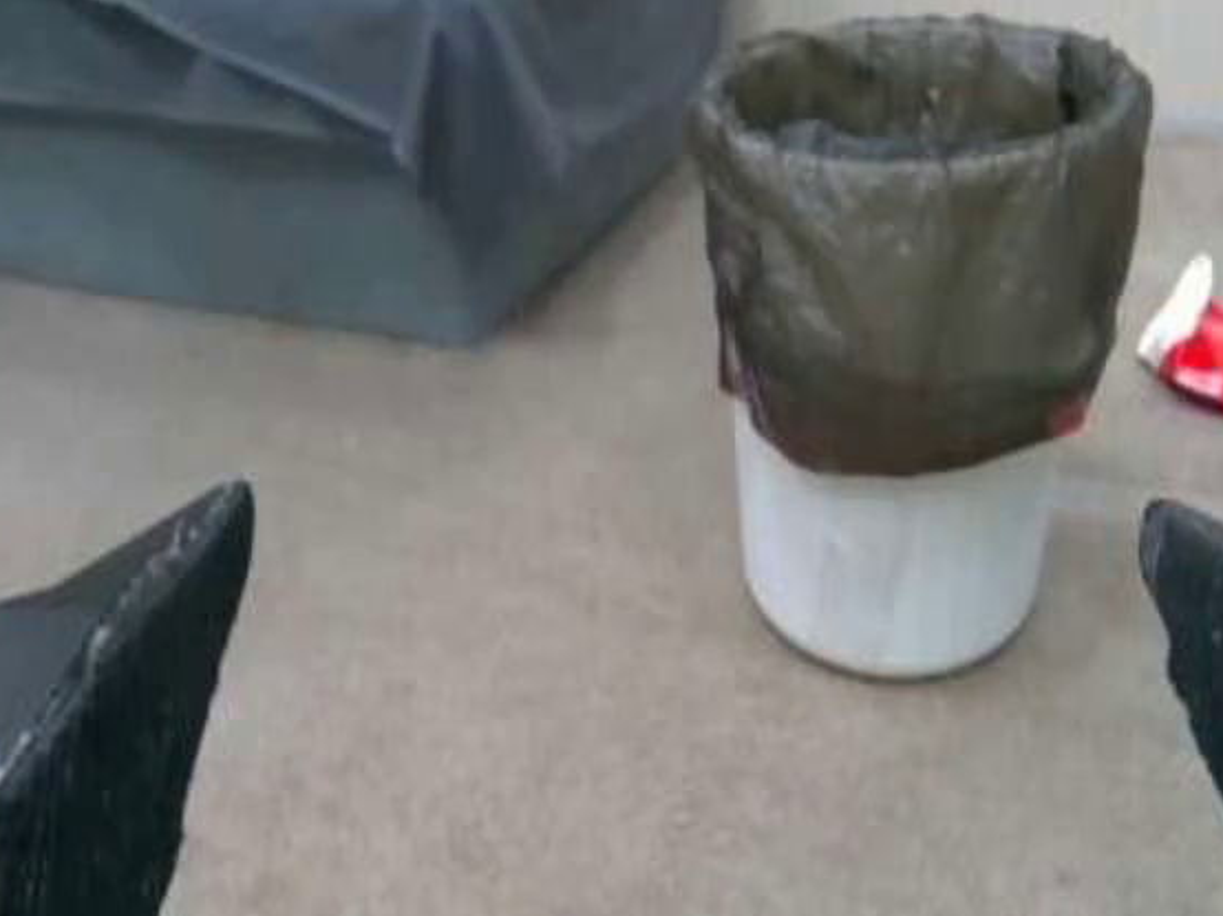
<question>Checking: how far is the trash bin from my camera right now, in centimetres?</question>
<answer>Around 53.5 cm</answer>
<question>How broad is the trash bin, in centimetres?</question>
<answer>Around 21.0 cm</answer>
